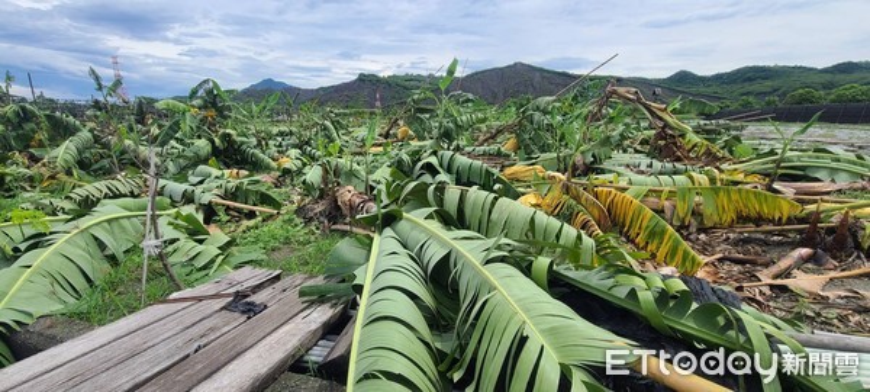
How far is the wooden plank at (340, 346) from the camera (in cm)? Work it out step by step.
Opposite edges: (351, 317), (339, 379)
True size ≈ 24.6 cm
Size in the image = √((351 − 339)² + (379 − 317)²) = 63 px
Focal length ≈ 460 px
Depth = focal length × true size ÷ size in the image = 460 × 24.6 ÷ 63 = 179.6 cm
